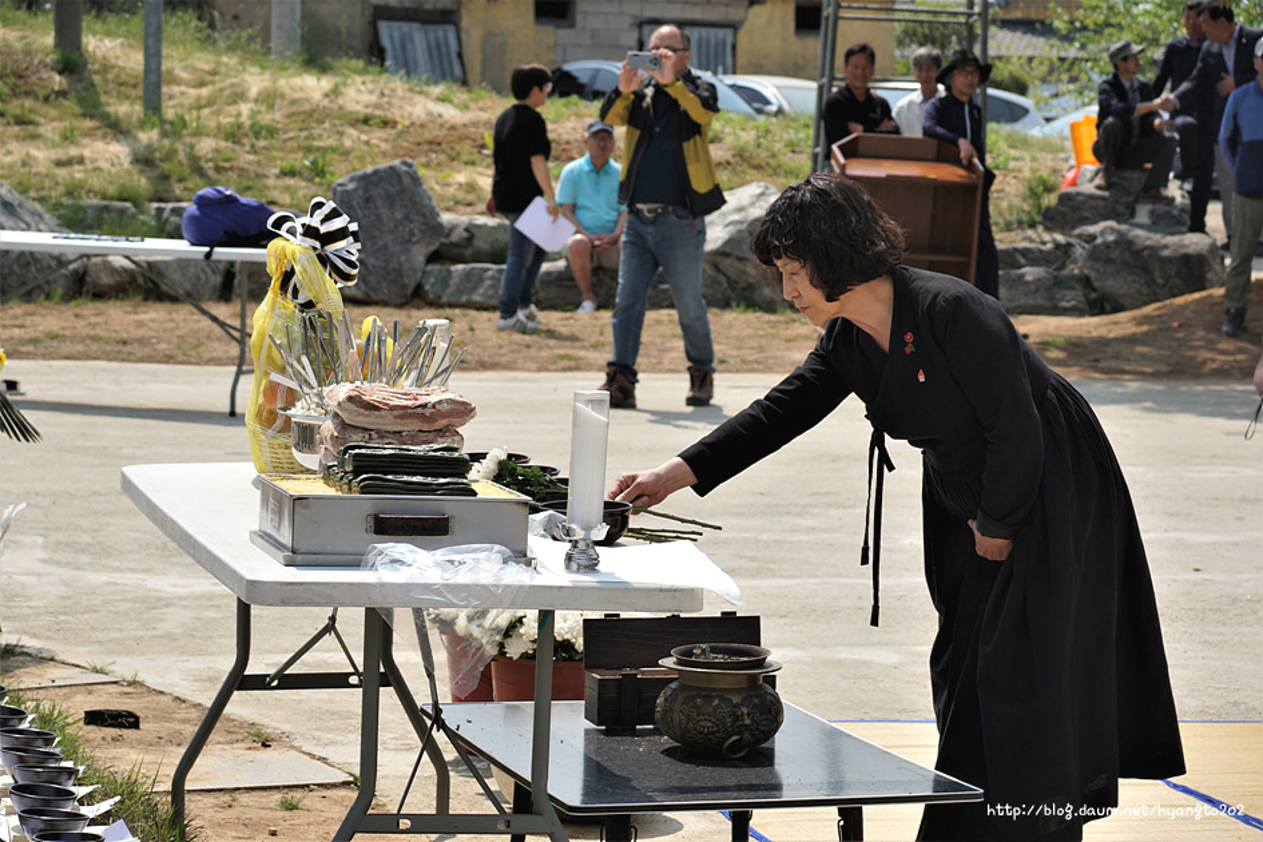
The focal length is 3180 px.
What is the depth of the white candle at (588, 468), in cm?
530.1
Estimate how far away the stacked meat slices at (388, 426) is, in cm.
555.5
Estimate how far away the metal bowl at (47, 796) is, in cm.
561.7
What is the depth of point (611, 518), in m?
5.727
